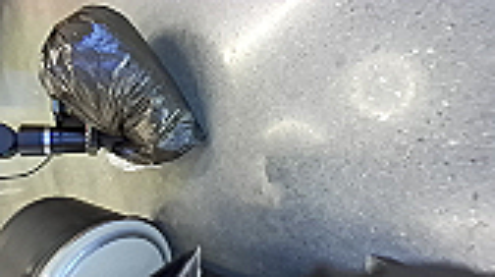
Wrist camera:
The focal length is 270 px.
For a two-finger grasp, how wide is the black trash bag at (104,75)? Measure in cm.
17.7 centimeters
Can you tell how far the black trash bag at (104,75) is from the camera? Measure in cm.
44.8 centimeters
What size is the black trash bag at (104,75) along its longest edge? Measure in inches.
11.5 inches
